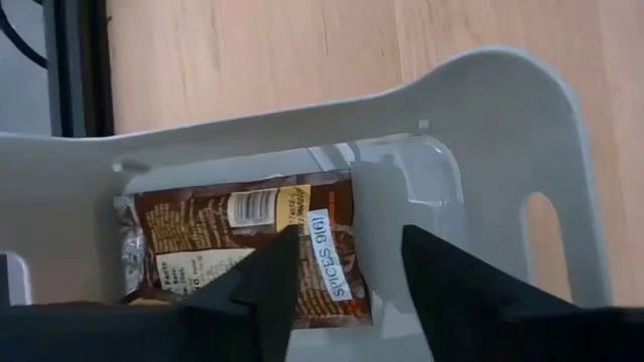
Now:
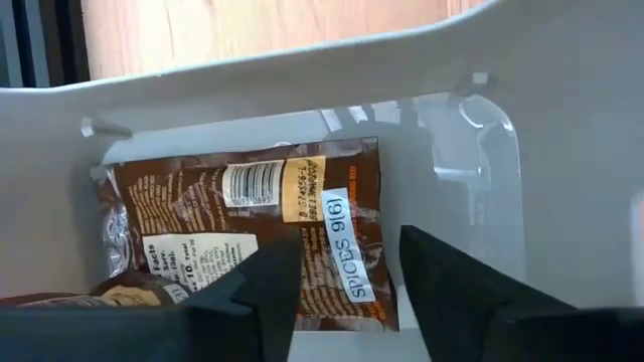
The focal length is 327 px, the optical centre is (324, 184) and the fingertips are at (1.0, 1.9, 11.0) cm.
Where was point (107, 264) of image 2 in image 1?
[123, 281]
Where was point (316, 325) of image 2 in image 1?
[306, 324]
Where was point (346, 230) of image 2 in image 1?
[327, 242]
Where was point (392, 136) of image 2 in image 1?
[362, 168]
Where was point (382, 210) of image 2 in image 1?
[355, 225]
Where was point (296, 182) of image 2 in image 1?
[287, 205]
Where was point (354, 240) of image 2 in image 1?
[333, 249]
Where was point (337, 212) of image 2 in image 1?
[320, 228]
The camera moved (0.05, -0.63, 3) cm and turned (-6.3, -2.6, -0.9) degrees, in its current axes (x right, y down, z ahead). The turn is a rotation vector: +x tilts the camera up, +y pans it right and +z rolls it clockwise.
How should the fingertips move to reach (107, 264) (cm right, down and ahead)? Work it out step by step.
Match in image 1: (123, 281)
Lens distortion: small
Corrected for the turn = (123, 281) rotated by (6.3, 2.6, 0.9) degrees = (146, 238)
Shift in x = 146 - 107 = 39 px
Pixels from centre = 146 - 324 = -178 px
Depth = (focal length * move right - pixels from centre * move ahead) / shift = (327 * 0.05 - (-178) * 3) / 39 = (16.35 - (-534)) / 39 = 550.35 / 39 = 14.1 cm
Right of the camera ≈ -9.5 cm
Down from the camera ≈ 3.5 cm
From the fingertips = (right, down, depth) - fingertips = (-9.5, 3.5, 14.1) - (1.0, 1.9, 11.0) = (-10.5, 1.6, 3.1) cm
Between the fingers? no
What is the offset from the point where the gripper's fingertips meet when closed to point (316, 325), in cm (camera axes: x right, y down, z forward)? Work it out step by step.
Match in image 1: (306, 324)
Lens distortion: small
Corrected for the turn = (306, 324) rotated by (6.3, 2.6, 0.9) degrees = (319, 283)
Shift in y = 283 - 325 = -42 px
Pixels from centre = 283 - 184 = 99 px
Depth = (focal length * move down - pixels from centre * move ahead) / shift = (327 * (-0.63) - 99 * 3) / (-42) = (-206.01 - 297) / (-42) = -503.01 / (-42) = 12.0 cm
Right of the camera = (x - centre x) * depth / focal length = (316 - 324) * 12.0 / 327 = -0.3 cm
Down from the camera = (y - centre y) * depth / focal length = (325 - 184) * 12.0 / 327 = 5.2 cm
From the fingertips = (right, down, depth) - fingertips = (-0.3, 5.2, 12.0) - (1.0, 1.9, 11.0) = (-1.3, 3.3, 1.0) cm
Between the fingers? no
